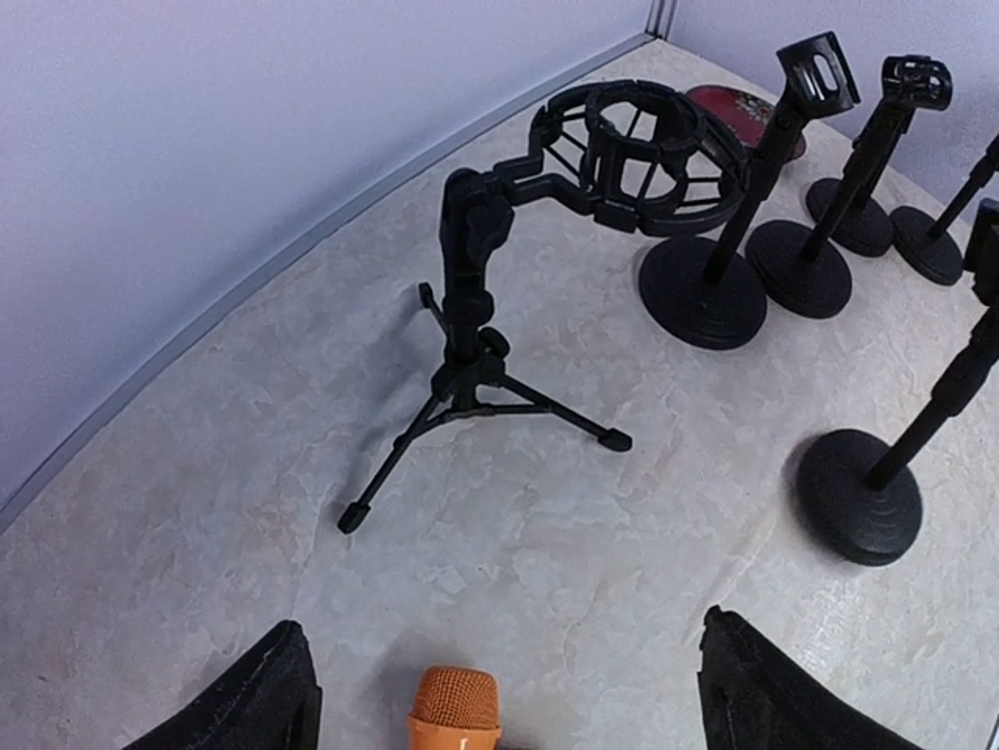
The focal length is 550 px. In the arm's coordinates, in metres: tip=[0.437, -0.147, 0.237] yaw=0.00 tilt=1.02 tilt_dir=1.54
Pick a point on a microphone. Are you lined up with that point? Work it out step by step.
Microphone: at (456, 707)
Spot straight below the gripper: (493, 676)
Offset right in the picture ≈ -0.019 m
Offset up in the picture ≈ -0.016 m
Picture right, in the arm's axes = (cos(yaw), sin(yaw)) = (cos(0.00), sin(0.00)) = (1.000, 0.000)
Picture up, in the arm's axes = (-sin(yaw), cos(yaw)) = (0.000, 1.000)
Move = offset right × picture right + offset up × picture up = -0.019 × (1.000, 0.000) + (-0.016) × (0.000, 1.000) = (-0.019, -0.016) m
Goal = tip + move = (0.437, -0.147) + (-0.019, -0.016) = (0.418, -0.163) m
Distance to move = √((-0.019)² + (-0.016)²) = 0.025 m
Lined up (within 0.02 m)? 0.025 ≥ 0.02, so no
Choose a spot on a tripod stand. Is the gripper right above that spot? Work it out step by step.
Tripod stand: at (476, 219)
Spot straight below the gripper: (493, 676)
Offset right in the picture ≈ -0.007 m
Offset up in the picture ≈ 0.150 m
Picture right, in the arm's axes = (cos(yaw), sin(yaw)) = (cos(0.00), sin(0.00)) = (1.000, 0.000)
Picture up, in the arm's axes = (-sin(yaw), cos(yaw)) = (0.000, 1.000)
Move = offset right × picture right + offset up × picture up = -0.007 × (1.000, 0.000) + 0.150 × (0.000, 1.000) = (-0.007, 0.150) m
Goal = tip + move = (0.437, -0.147) + (-0.007, 0.150) = (0.430, 0.003) m
Distance to move = √((-0.007)² + 0.150²) = 0.150 m
Lined up (within 0.02 m)? 0.150 ≥ 0.02, so no
